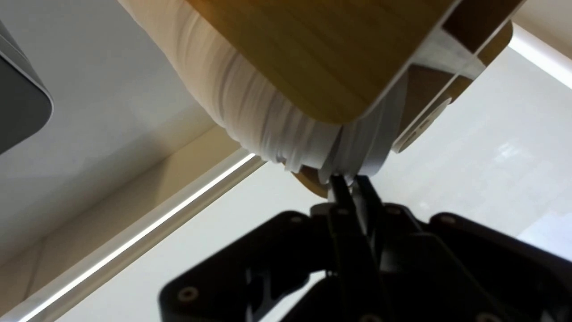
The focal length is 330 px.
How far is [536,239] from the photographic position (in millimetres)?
921

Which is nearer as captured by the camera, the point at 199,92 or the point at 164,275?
the point at 199,92

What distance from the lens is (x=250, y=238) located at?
10.9 cm

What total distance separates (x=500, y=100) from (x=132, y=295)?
1208mm

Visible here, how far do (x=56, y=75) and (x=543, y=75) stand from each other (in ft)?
4.239

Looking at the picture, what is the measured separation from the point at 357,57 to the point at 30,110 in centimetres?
30.8

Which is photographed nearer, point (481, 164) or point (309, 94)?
point (309, 94)

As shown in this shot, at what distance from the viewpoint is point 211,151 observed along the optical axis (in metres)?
0.887

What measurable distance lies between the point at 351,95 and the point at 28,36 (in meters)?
0.513

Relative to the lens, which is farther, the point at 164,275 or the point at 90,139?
the point at 164,275

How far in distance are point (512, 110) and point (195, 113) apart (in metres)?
0.964

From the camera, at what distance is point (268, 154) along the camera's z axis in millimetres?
161

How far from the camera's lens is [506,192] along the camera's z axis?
3.188ft

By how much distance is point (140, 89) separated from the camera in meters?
0.641

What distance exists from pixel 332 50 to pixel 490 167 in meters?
1.061

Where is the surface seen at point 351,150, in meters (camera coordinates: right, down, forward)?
(0.030, -0.005, 0.154)

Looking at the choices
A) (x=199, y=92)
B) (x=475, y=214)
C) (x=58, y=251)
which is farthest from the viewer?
(x=475, y=214)

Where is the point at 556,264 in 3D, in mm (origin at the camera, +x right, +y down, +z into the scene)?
(80, 30, 97)

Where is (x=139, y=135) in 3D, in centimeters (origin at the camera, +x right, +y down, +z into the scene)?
(-33.2, -5.9, 73.5)

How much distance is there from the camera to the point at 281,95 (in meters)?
0.143

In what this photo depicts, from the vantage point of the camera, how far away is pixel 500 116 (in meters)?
1.036

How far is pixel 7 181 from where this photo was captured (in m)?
0.588

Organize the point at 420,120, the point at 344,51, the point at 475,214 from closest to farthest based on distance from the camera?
1. the point at 344,51
2. the point at 420,120
3. the point at 475,214
